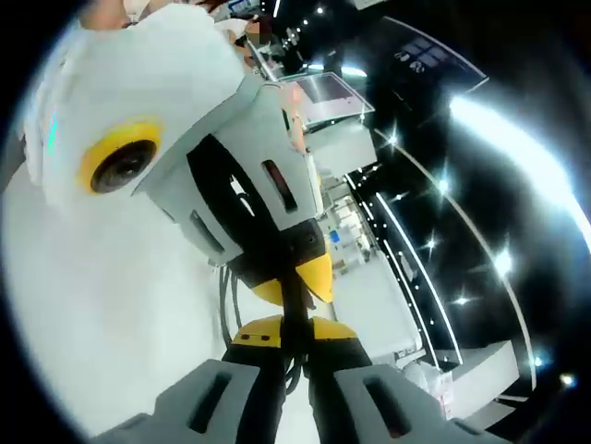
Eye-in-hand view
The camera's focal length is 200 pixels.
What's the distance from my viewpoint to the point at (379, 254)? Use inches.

29

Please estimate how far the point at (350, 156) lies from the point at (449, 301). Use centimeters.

424

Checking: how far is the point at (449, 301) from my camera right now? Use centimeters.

324

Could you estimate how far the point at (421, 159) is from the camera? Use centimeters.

305

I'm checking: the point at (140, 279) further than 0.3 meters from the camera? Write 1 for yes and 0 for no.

0

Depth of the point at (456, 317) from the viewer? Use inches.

116

